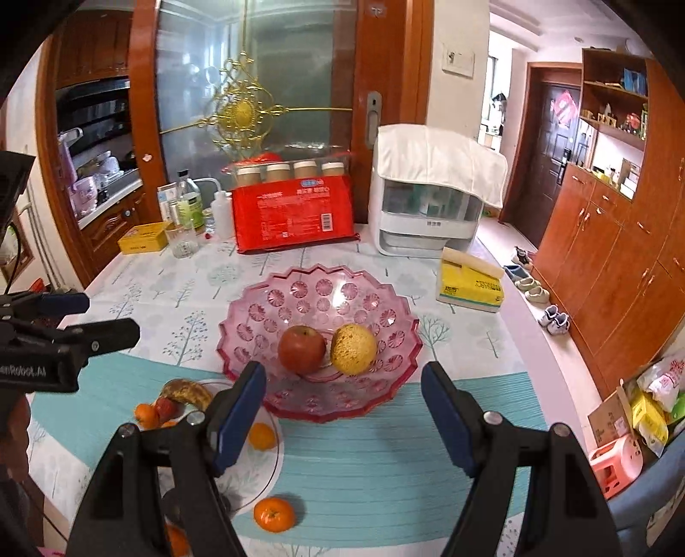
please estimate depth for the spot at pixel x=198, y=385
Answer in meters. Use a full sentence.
The distance from the camera to the spot at pixel x=198, y=385 is 0.308 m.
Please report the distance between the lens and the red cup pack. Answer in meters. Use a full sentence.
The depth of the red cup pack is 0.571 m.
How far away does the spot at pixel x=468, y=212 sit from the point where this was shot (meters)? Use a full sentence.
The depth of the spot at pixel x=468, y=212 is 0.530 m.
